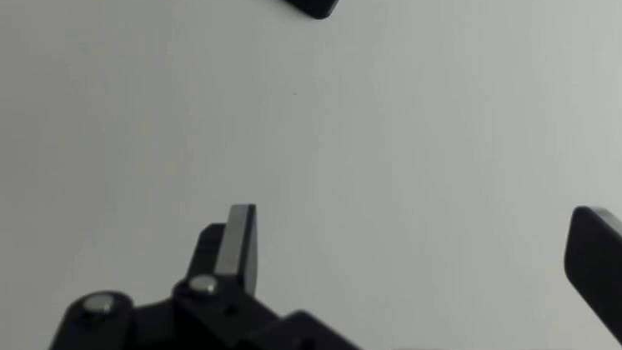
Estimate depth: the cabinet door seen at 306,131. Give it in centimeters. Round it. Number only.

34

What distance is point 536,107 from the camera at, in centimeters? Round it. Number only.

32

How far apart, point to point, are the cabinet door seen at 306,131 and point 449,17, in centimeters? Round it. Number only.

10

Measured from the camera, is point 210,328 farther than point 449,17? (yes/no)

No.

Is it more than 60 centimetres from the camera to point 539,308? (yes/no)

No.

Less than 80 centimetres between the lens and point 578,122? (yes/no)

Yes.

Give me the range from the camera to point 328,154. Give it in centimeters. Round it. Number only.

34

